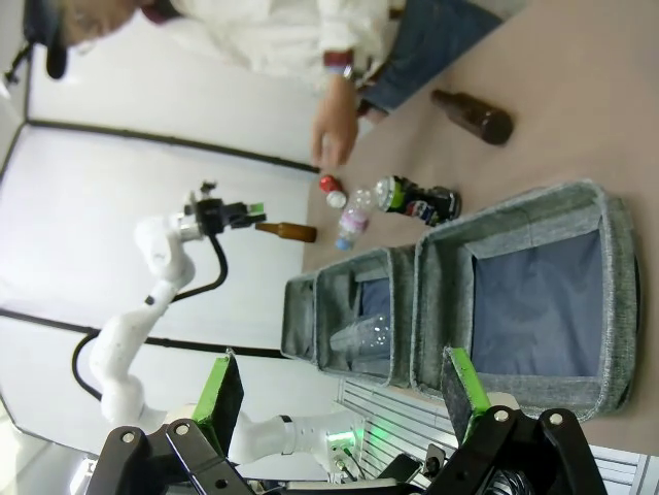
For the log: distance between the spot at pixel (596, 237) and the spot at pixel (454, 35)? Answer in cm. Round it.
about 51 cm
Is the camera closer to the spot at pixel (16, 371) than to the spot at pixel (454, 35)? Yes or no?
no
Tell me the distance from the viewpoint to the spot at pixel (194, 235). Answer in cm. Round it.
about 88 cm
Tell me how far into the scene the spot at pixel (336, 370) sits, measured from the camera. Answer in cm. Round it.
about 72 cm
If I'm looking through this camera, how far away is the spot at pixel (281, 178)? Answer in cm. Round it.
about 194 cm
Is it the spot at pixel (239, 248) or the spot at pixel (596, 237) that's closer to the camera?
the spot at pixel (596, 237)
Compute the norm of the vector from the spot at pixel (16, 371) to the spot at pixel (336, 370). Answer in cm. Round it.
about 158 cm
